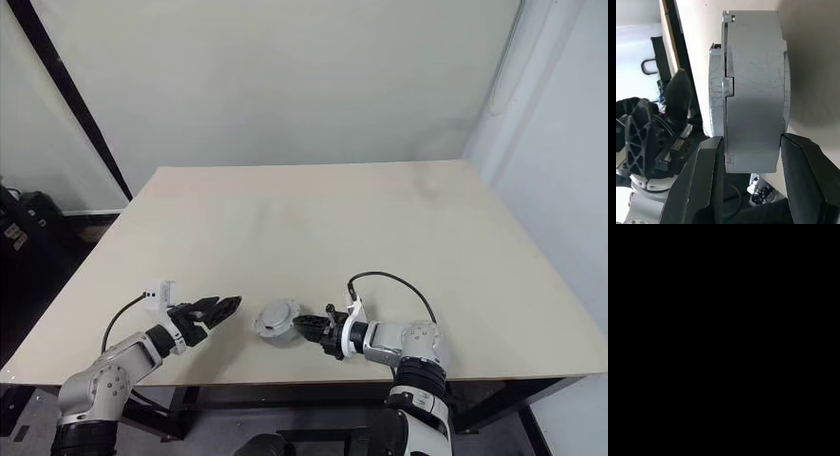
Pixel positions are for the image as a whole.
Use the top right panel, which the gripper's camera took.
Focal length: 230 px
Question: From the camera, how far is the point at (790, 174)? Measure in centimeters.
Answer: 8.6 centimeters

Question: Checking: how far is the point at (643, 158) from my camera right now? Measure in centimeters.
Answer: 20.8 centimeters

Question: Looking at this photo, is the point at (830, 117) farther from the camera than the point at (767, 50)?
Answer: yes

Question: Estimate how far from the lens the point at (721, 143) is. Measure in centimeters.
Answer: 8.9 centimeters

Question: Report the point-to-point distance between the point at (790, 174) and the point at (643, 158). Measure in centimeters.
Answer: 16.0 centimeters

Question: The point at (748, 170) is how far from the camera? Measure in centimeters.
Answer: 11.2 centimeters

